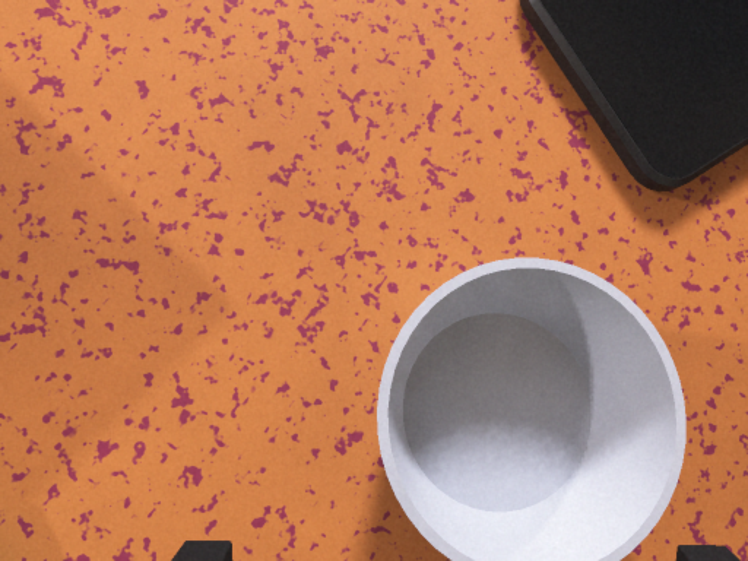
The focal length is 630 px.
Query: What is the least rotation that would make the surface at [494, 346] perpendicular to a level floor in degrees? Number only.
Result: 90
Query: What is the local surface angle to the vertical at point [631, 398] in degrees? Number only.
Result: 18
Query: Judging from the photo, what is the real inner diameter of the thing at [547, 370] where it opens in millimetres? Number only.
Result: 64
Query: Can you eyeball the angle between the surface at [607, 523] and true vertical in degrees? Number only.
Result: 16
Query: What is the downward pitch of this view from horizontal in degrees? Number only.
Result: 78
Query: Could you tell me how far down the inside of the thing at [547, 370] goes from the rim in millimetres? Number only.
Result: 25
